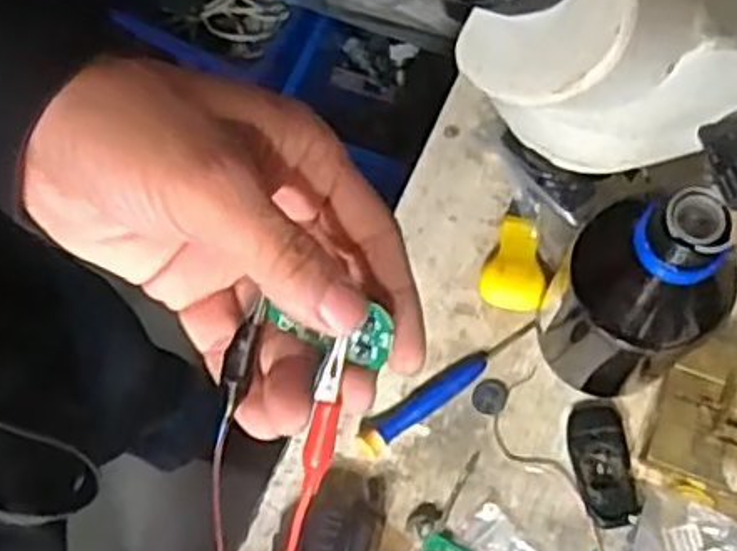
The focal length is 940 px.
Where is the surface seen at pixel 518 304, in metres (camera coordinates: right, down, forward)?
(0.088, 0.017, 0.548)

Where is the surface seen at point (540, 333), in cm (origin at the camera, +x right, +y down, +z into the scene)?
(9.9, 3.3, 54.0)

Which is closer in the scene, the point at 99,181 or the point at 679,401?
the point at 99,181

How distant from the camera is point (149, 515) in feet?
3.980

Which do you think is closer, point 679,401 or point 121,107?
point 121,107

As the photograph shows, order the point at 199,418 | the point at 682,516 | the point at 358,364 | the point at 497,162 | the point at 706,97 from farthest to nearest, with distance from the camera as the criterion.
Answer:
the point at 199,418 > the point at 497,162 > the point at 682,516 > the point at 706,97 > the point at 358,364

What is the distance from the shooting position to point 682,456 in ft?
1.656

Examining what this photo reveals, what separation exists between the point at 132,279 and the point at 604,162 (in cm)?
19.3

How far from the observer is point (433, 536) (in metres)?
0.515

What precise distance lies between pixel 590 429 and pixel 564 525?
0.055 metres

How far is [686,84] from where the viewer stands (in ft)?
1.035

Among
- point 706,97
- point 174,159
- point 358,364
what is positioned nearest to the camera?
point 174,159

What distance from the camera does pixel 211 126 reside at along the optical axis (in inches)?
10.31

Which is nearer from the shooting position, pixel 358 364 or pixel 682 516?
pixel 358 364

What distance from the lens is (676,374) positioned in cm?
51.6

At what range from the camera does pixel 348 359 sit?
0.947 feet

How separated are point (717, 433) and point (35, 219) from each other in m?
0.374

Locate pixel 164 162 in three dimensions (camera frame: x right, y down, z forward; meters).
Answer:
(-0.055, -0.030, 0.254)

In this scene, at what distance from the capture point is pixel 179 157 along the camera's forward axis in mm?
254

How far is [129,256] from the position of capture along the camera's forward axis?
299 millimetres

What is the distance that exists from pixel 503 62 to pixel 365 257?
0.252ft

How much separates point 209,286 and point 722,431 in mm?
323

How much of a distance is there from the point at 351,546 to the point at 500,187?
0.234 m
